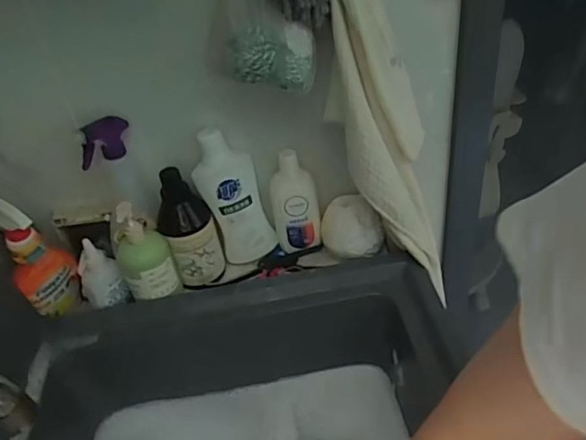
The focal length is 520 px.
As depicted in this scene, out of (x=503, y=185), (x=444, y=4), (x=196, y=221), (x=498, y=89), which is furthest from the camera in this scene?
(x=503, y=185)

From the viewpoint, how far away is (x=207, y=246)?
831 millimetres

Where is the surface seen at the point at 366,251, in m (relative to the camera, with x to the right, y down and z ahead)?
(0.121, 0.053, 0.859)

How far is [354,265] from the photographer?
793 mm

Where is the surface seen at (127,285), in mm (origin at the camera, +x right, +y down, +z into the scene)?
(-255, 101, 811)

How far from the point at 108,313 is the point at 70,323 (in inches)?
2.67

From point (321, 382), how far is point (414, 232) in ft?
0.918

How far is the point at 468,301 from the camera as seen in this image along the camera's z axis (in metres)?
1.684

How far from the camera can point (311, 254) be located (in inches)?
35.29

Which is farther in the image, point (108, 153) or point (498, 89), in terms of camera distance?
point (498, 89)

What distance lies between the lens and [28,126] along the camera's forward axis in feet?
2.507

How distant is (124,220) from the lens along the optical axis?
742mm

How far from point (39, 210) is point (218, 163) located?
0.294 meters

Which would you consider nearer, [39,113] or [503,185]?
[39,113]

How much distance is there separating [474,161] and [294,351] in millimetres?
761

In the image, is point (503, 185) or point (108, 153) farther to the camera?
point (503, 185)

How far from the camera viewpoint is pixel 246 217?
33.60 inches

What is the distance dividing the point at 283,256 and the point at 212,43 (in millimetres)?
393

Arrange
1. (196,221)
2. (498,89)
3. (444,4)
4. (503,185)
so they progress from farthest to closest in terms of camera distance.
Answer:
(503,185) > (498,89) > (196,221) > (444,4)

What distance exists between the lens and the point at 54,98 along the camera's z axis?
0.740 metres

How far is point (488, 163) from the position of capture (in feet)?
4.369

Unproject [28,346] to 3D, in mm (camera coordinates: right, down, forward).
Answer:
(-471, 224, 940)
